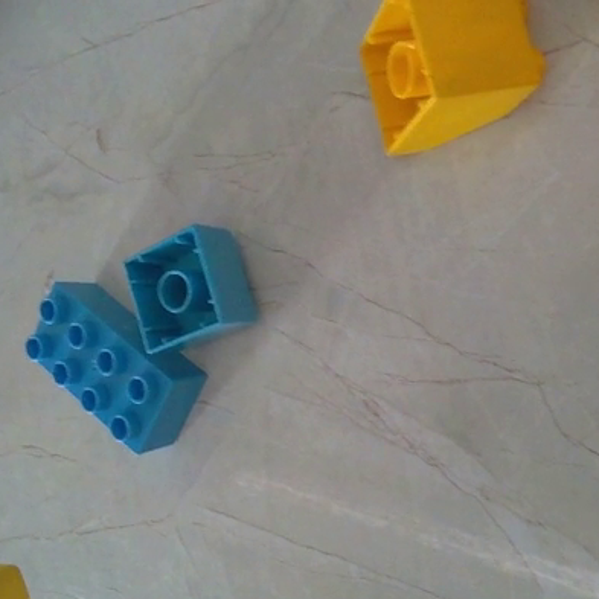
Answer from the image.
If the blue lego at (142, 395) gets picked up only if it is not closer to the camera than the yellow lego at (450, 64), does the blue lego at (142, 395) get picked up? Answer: yes
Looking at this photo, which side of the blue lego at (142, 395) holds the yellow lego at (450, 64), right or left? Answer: right
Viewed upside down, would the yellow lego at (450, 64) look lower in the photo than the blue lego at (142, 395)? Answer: yes
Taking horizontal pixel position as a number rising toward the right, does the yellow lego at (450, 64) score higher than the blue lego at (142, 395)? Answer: yes
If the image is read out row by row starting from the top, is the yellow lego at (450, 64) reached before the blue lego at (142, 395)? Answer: yes
